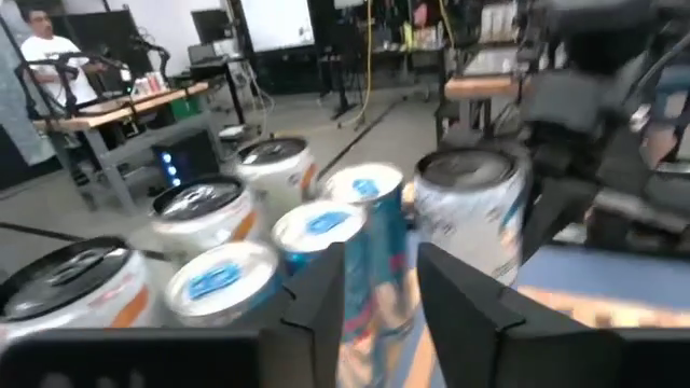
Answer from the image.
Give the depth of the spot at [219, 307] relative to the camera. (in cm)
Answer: The camera is separated from the spot at [219, 307] by 15.2 cm.
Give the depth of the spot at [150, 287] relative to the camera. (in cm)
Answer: The camera is separated from the spot at [150, 287] by 16.8 cm.
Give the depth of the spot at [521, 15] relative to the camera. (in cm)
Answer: The camera is separated from the spot at [521, 15] by 184.9 cm.
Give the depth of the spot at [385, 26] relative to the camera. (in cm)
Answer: The camera is separated from the spot at [385, 26] by 379.6 cm.
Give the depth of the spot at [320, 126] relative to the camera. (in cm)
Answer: The camera is separated from the spot at [320, 126] by 398.5 cm.
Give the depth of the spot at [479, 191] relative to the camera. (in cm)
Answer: The camera is separated from the spot at [479, 191] by 17.7 cm.
